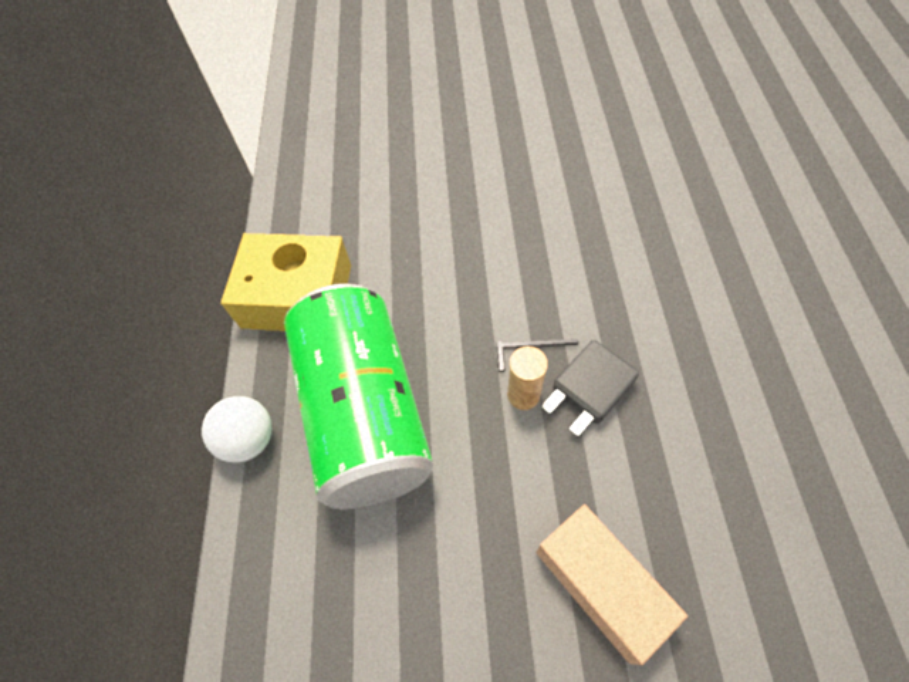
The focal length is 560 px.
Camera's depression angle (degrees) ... 61
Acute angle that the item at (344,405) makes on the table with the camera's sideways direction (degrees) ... 73
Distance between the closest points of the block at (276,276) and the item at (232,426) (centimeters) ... 6.2
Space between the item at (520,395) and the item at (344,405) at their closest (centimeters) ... 5.9
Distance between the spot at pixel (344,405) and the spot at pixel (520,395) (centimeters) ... 11.0
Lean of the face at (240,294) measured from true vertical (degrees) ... 90
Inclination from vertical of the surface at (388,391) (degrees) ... 51
